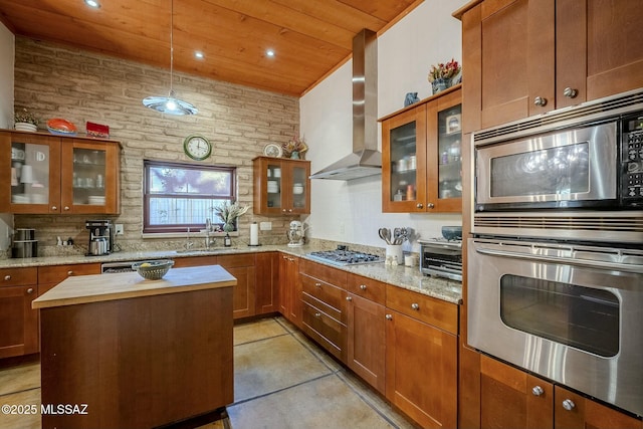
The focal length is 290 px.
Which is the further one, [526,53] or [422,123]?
[422,123]

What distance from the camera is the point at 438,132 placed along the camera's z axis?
2.11 m

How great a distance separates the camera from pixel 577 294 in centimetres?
116

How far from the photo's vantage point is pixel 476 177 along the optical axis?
1481 mm

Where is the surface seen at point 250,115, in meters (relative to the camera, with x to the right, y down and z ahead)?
(-1.06, -1.49, 4.36)

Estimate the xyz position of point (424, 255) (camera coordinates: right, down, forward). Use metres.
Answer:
(0.73, 0.29, 2.05)

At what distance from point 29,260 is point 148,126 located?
1.91 meters

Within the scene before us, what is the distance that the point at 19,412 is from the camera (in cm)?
206

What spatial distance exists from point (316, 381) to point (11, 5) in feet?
14.5

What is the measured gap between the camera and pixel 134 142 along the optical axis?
3635 mm

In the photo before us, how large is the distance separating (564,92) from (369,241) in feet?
7.40

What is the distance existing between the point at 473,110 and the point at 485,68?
197 millimetres

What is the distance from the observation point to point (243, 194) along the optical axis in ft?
14.1

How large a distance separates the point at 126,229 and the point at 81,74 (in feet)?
6.16

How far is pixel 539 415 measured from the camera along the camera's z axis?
1.23 m

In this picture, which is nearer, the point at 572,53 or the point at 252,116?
the point at 572,53

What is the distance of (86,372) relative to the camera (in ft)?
5.32

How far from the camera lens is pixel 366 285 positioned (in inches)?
87.5

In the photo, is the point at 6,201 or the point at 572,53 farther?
the point at 6,201

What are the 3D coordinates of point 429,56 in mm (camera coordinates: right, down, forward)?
(942, -1376, 2531)

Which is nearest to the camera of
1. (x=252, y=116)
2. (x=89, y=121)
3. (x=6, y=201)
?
(x=6, y=201)

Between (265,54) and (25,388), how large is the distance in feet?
12.9

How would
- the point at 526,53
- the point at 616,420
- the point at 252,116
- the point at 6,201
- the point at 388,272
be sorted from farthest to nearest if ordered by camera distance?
the point at 252,116 > the point at 6,201 > the point at 388,272 > the point at 526,53 > the point at 616,420
